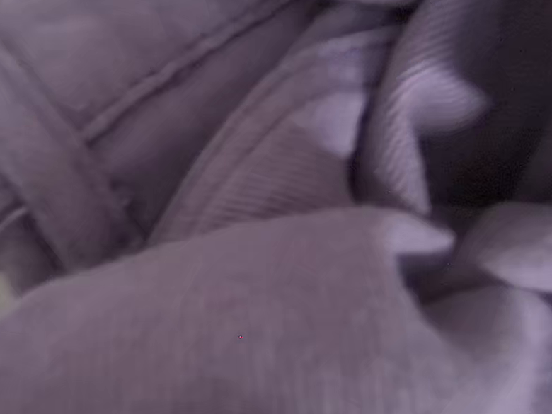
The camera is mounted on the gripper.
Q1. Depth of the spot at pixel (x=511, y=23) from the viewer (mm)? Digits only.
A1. 84

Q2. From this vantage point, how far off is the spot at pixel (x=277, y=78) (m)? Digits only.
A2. 0.086

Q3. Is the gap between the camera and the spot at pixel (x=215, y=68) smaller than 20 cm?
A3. Yes.

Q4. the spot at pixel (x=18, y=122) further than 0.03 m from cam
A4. Yes.

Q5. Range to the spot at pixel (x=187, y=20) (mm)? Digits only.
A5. 92

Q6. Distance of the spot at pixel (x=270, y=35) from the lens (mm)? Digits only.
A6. 96

